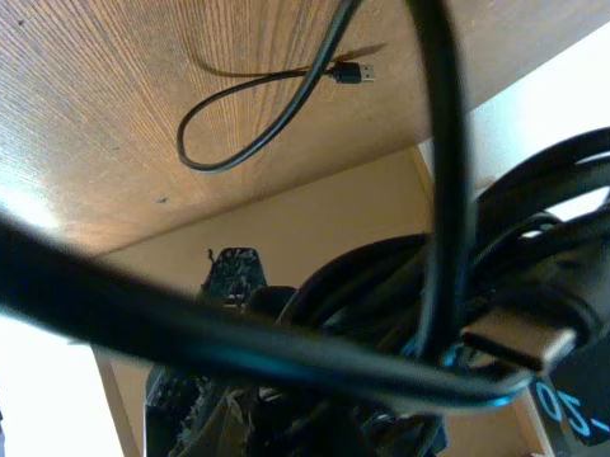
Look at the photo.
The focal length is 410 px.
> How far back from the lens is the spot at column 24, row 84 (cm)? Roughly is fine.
Roughly 18 centimetres from the viewpoint.
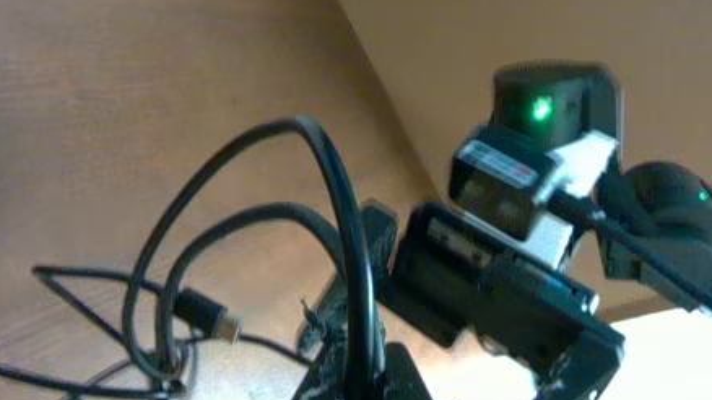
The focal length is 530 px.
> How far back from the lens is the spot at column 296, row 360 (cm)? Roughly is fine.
Roughly 49 centimetres from the viewpoint.
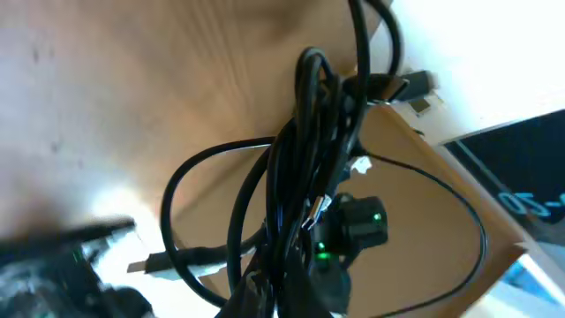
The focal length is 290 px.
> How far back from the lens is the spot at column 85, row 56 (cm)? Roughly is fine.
Roughly 19 centimetres from the viewpoint.
